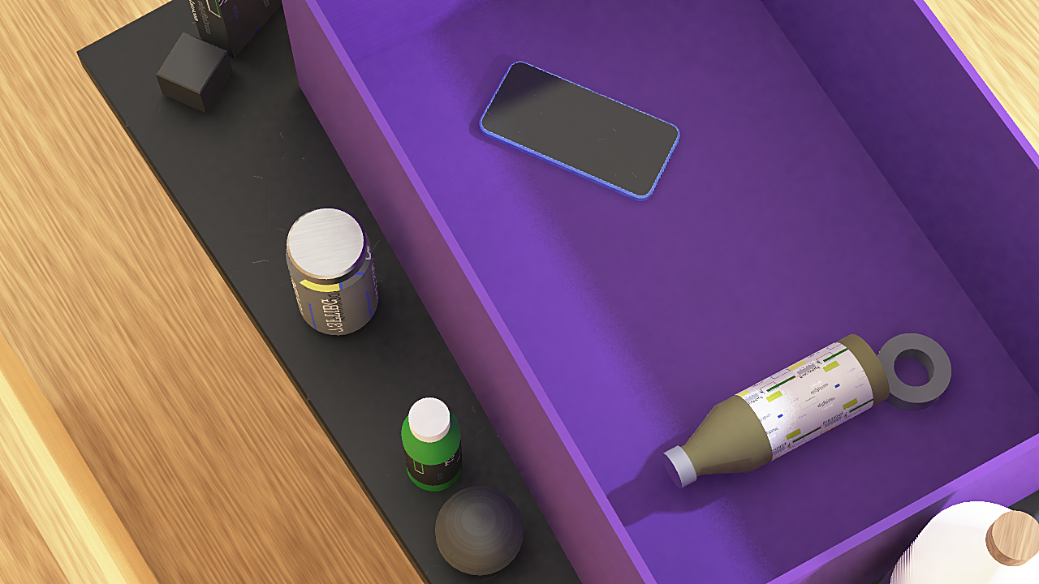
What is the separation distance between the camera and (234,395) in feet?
6.84

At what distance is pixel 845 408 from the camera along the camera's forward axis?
1.35 m

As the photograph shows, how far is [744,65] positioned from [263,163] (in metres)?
0.42

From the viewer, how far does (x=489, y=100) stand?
1505 mm

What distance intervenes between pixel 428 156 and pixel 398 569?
2.223 ft

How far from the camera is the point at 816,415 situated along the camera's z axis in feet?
4.41

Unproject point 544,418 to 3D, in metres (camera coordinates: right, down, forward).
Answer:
(0.017, 0.084, 1.178)

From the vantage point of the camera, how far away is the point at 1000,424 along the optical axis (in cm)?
139.5

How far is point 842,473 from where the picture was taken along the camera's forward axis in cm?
137.7

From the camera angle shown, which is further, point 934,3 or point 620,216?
point 934,3

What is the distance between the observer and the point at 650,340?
1.42m

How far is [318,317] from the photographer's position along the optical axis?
4.550 ft

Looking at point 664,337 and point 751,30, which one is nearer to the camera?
point 664,337

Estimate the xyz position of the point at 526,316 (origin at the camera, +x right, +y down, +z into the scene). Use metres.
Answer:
(0.006, 0.020, 1.427)

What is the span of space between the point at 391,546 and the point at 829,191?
0.77 metres

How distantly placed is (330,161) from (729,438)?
1.363 ft

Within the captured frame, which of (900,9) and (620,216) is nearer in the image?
(900,9)

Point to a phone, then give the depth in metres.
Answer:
(579, 130), 1.485 metres
